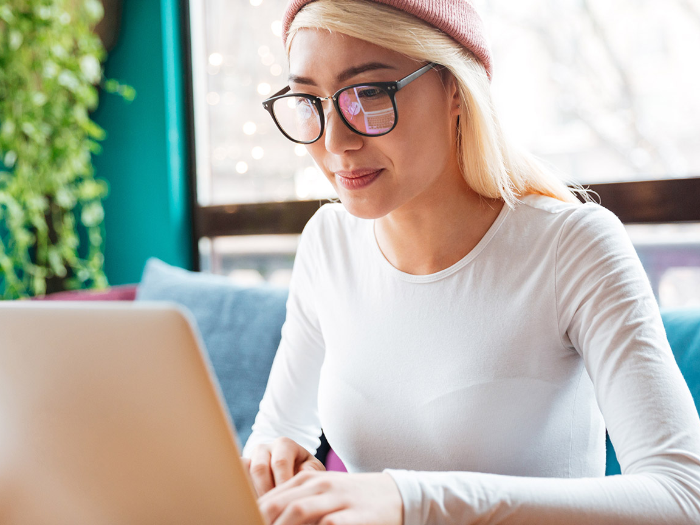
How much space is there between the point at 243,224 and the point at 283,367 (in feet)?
4.94

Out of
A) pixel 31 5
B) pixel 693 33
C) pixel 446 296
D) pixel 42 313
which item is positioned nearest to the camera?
pixel 42 313

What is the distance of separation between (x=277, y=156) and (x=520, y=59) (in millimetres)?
938

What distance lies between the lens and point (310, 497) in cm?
59

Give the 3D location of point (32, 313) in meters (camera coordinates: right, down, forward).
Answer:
(-0.24, 0.04, 0.54)

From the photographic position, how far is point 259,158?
2647mm

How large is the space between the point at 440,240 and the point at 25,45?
2110 mm

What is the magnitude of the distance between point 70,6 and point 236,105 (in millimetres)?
688

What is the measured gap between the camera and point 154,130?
2.74 metres

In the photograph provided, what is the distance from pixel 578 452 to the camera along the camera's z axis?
0.97 metres

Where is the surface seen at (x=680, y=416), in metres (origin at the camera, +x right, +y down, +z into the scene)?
(0.35, 0.16, 0.76)

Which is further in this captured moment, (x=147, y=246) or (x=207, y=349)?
(x=147, y=246)

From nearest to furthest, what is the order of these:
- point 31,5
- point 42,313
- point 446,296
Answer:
point 42,313 < point 446,296 < point 31,5

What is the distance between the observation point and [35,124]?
251 centimetres

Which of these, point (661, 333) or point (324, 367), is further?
point (324, 367)

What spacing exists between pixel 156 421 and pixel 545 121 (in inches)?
70.2

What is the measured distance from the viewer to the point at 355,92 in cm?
91

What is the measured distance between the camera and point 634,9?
1.89 meters

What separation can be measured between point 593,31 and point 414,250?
1.23 m

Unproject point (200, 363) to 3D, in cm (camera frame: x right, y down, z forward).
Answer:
(-10, 7, 48)

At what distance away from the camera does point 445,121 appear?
1.00 meters

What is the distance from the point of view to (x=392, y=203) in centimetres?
96

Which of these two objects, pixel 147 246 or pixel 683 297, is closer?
pixel 683 297
